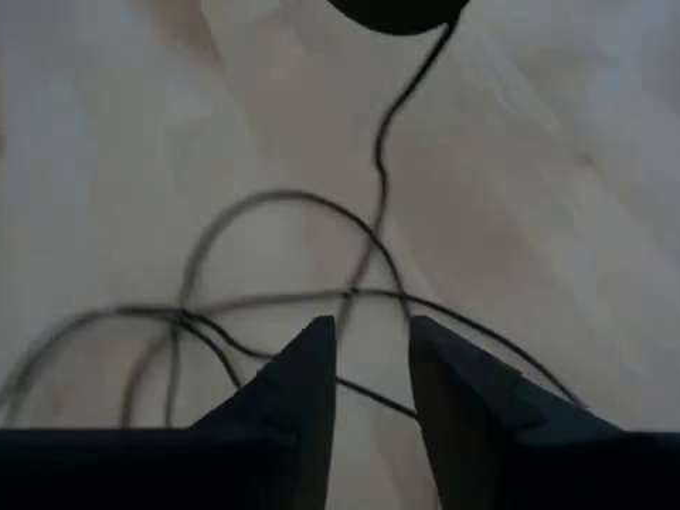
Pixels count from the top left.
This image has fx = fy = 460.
relative depth pixel x=70, y=84 wrt pixel x=305, y=455: 20.3 cm
pixel x=67, y=472 depth: 3.4 cm
pixel x=267, y=384 depth (from camera): 7.0 cm
farthest of pixel x=308, y=125 and pixel x=82, y=77: pixel x=82, y=77
pixel x=607, y=350 range from camera: 17.0 cm
